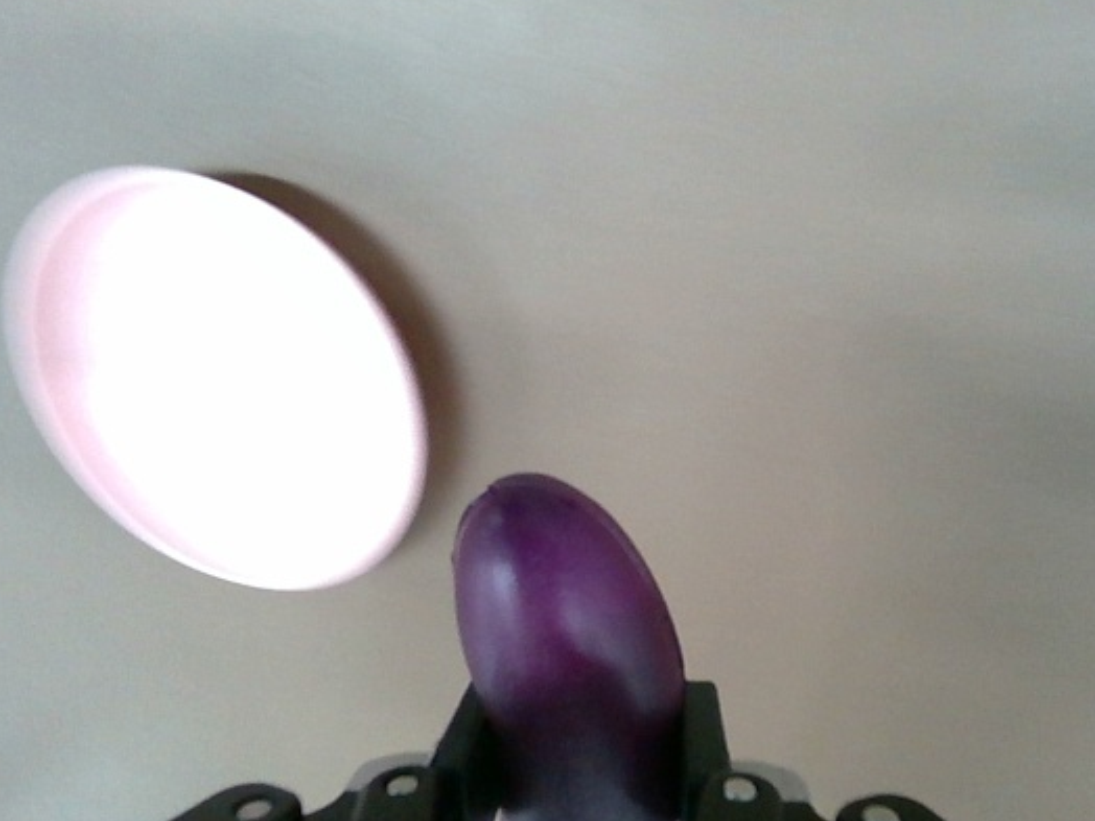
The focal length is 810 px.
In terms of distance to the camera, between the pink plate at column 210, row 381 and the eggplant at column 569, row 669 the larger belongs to the pink plate.
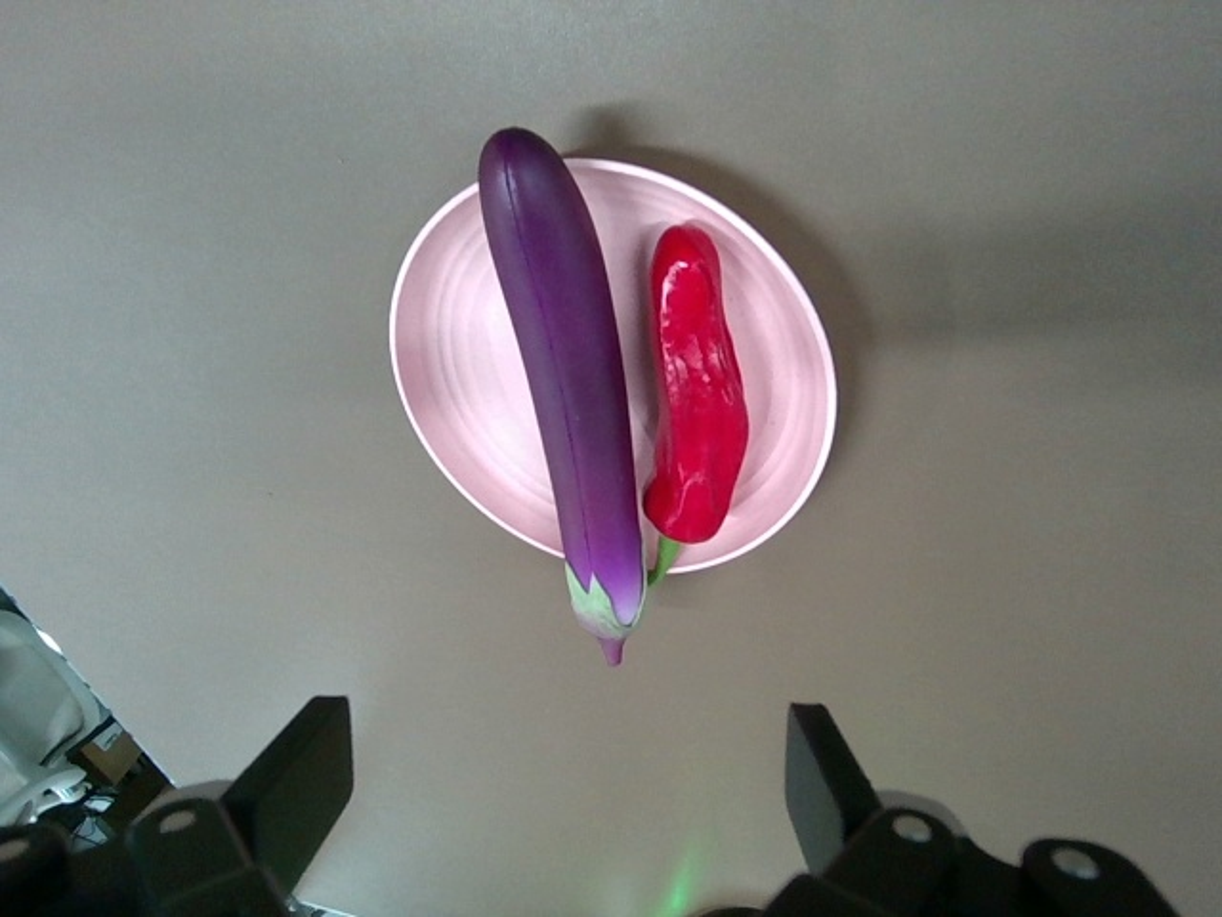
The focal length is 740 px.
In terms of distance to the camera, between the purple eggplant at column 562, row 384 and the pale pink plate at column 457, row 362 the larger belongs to the pale pink plate.
